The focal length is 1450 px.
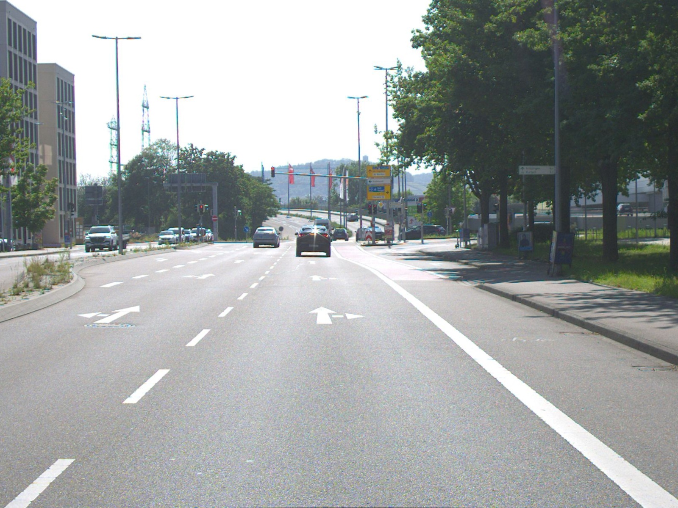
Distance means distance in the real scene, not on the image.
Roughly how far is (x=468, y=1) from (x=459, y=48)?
2169 millimetres

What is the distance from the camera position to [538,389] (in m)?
13.9

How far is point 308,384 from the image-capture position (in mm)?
14303

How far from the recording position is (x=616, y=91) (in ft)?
152

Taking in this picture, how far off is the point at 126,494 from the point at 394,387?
19.7ft

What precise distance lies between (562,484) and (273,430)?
2986mm

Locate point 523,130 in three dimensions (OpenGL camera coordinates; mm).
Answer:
(7074, 4700, -55560)

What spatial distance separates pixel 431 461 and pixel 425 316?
15.1 metres

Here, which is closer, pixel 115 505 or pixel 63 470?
pixel 115 505

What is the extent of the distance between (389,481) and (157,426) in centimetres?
292

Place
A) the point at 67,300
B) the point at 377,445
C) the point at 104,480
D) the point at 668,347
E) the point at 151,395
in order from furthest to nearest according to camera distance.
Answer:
the point at 67,300 → the point at 668,347 → the point at 151,395 → the point at 377,445 → the point at 104,480

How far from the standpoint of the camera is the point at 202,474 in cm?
905

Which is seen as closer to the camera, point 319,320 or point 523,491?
point 523,491

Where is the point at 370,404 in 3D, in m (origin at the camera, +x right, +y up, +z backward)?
(0.28, -1.31, -12.69)

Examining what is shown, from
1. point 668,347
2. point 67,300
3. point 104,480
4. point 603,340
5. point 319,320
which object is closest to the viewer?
point 104,480

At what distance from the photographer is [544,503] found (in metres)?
8.08

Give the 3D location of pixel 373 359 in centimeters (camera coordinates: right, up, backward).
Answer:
(40, -122, -1686)

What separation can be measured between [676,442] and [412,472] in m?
2.41

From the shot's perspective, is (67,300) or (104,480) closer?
(104,480)

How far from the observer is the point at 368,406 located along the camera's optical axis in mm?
12550

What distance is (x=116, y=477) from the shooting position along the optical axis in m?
8.94

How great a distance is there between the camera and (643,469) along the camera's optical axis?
9.30 m

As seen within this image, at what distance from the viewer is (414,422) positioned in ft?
37.9
